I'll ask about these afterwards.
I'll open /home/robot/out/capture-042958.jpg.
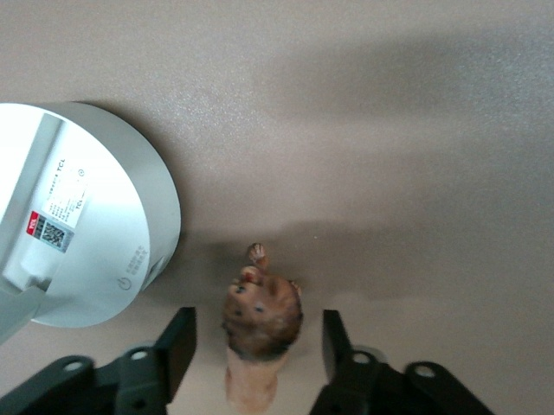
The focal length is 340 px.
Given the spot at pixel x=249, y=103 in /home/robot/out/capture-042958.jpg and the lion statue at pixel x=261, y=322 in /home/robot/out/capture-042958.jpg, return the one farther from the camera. The spot at pixel x=249, y=103 in /home/robot/out/capture-042958.jpg
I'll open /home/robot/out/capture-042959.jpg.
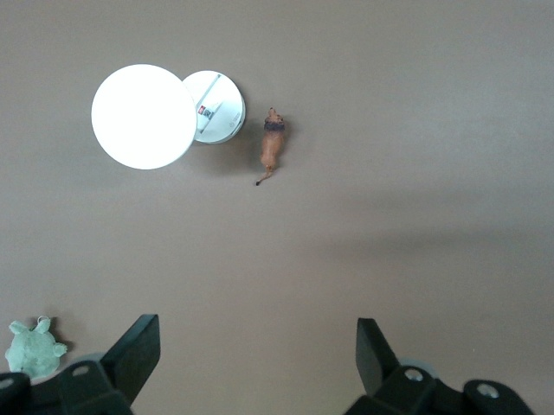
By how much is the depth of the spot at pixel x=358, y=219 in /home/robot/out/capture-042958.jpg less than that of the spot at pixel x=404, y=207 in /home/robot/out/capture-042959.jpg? 42.7 centimeters
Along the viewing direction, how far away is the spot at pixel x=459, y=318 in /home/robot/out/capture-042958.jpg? 18.7 centimeters
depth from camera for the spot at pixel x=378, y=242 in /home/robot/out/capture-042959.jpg 61.2 centimeters
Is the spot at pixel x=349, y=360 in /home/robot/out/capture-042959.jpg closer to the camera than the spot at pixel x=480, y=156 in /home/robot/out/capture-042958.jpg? No
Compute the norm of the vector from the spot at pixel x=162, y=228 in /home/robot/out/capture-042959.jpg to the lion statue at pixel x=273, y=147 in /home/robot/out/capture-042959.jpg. 25.8 centimeters
